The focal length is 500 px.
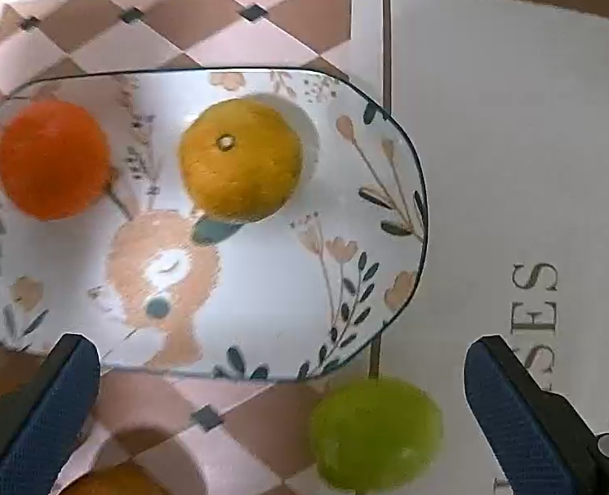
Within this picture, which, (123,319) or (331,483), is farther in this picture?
(123,319)

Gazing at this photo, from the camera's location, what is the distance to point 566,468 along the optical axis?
2.72 inches

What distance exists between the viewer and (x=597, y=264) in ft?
0.851

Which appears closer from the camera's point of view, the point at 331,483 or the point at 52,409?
the point at 52,409

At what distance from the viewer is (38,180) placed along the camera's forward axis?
0.727ft

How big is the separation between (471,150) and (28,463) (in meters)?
0.261

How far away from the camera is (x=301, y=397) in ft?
0.835

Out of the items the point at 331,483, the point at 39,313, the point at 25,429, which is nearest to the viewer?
the point at 25,429

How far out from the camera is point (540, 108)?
0.903 feet

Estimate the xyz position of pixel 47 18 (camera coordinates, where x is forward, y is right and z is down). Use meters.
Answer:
(0.297, -0.183, -0.160)

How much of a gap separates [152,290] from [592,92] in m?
0.293

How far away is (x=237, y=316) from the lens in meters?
0.251

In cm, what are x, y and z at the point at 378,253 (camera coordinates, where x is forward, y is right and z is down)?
(24.9, 3.7, 0.3)

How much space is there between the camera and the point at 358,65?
28.2 centimetres

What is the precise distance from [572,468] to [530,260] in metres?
0.211

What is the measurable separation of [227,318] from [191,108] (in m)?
0.116

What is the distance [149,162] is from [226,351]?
11.3 centimetres

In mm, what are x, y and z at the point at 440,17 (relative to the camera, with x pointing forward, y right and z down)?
(286, 88, -143)

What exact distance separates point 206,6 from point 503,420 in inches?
11.56

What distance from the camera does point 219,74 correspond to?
0.837 feet

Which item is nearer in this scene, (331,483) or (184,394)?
(331,483)

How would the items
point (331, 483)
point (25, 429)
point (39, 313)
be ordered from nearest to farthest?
1. point (25, 429)
2. point (331, 483)
3. point (39, 313)

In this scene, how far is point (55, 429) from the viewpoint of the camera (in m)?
0.089
